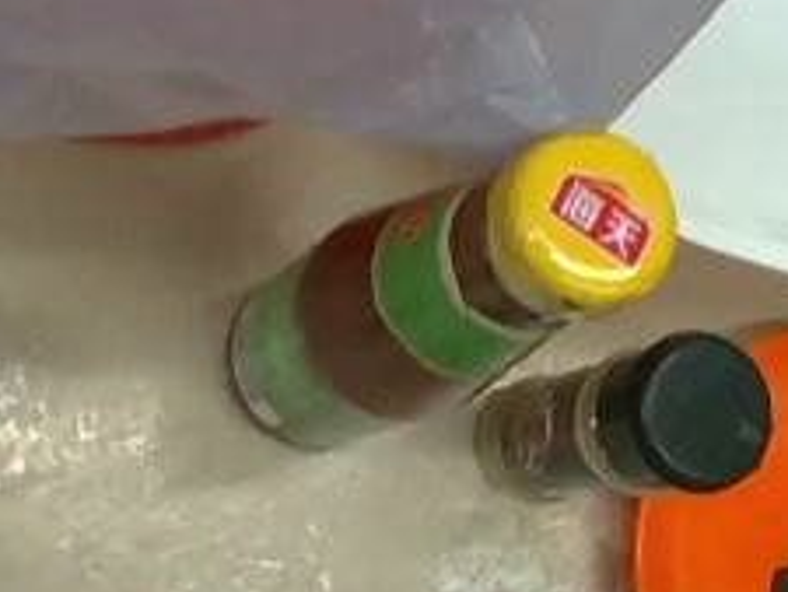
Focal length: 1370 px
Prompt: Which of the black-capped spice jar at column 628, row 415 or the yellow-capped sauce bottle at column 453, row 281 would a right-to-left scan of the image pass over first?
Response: the black-capped spice jar

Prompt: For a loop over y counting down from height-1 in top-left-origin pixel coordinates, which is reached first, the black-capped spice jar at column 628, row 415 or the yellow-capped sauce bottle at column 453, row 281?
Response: the black-capped spice jar

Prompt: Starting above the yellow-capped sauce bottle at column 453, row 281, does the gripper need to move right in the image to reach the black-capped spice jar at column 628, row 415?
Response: yes

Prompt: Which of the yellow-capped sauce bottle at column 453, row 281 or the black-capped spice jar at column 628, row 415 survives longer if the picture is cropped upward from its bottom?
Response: the yellow-capped sauce bottle

